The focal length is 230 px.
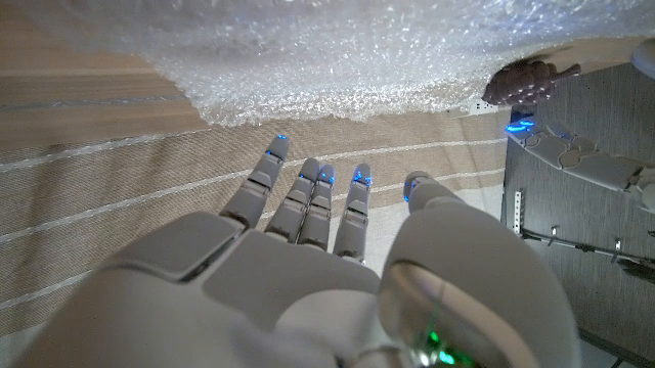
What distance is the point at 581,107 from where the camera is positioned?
4.518ft

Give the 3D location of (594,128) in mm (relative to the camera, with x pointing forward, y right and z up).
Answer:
(1339, 1547, 347)

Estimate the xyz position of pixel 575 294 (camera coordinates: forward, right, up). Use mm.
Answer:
(1580, 1697, -661)

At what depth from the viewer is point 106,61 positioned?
161 mm

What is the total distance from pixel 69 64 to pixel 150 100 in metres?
0.111

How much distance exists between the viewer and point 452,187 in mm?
820

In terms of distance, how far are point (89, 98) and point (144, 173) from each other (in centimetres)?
30.0

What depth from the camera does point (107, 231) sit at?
0.461 metres

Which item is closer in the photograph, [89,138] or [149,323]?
[149,323]

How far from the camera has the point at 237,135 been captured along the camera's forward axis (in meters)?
0.530

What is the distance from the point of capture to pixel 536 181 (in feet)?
5.469

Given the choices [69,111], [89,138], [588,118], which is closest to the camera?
[69,111]

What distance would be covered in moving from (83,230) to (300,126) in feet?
1.591

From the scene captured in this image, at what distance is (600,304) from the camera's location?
58.53 inches

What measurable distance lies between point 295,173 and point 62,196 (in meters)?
0.446

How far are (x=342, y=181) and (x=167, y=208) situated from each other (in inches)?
16.63

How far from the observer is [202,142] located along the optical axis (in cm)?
50.4

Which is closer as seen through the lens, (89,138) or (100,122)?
(100,122)

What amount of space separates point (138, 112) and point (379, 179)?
1.858 feet

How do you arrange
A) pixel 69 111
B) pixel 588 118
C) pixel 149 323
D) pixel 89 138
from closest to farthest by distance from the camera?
pixel 149 323, pixel 69 111, pixel 89 138, pixel 588 118

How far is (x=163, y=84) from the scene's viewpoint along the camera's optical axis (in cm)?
22.2

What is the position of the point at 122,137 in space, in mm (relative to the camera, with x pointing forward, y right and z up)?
(437, -401, 97)

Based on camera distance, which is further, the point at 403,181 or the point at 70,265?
the point at 403,181
